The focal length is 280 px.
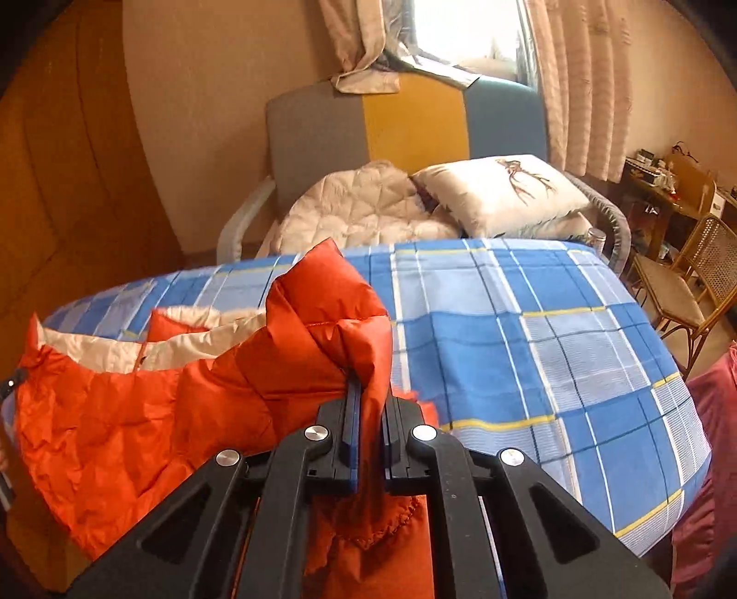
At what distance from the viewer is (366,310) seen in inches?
4.66

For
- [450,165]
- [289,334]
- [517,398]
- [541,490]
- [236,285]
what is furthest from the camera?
[450,165]

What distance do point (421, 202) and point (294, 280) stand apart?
0.859 metres

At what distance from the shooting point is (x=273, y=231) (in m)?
1.070

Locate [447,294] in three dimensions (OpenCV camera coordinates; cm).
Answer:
(11.1, -2.1, 39.5)

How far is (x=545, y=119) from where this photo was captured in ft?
2.689

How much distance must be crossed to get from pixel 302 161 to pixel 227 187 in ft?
2.073

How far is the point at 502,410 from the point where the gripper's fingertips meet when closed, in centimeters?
19.9

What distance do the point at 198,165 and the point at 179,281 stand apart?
112.1cm

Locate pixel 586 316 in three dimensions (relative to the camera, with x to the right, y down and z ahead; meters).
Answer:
(0.321, 0.011, 0.333)

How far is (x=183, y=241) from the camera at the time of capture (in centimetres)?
152.4

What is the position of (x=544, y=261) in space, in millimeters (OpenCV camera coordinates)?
(308, -84, 431)

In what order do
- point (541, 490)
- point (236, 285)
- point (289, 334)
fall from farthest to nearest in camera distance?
point (236, 285), point (289, 334), point (541, 490)

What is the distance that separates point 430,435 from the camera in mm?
72

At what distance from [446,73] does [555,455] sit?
1.179m

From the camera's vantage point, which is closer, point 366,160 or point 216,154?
point 366,160

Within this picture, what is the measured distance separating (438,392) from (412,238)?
460 millimetres

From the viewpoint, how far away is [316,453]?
0.222ft

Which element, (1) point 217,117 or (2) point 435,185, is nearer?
(2) point 435,185

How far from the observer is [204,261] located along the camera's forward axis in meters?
1.587

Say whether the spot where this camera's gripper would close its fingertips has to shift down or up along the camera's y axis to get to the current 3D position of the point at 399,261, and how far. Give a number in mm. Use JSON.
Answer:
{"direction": "up", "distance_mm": 115}

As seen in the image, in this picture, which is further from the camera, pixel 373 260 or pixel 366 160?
pixel 366 160

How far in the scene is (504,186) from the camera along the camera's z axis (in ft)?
2.197

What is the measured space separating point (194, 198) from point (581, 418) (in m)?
1.817

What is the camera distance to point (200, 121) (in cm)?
102.2

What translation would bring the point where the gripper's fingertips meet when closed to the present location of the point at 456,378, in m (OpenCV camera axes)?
(0.093, 0.038, 0.163)

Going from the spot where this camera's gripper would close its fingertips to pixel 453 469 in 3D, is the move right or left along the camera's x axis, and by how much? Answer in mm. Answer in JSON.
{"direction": "right", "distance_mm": 19}
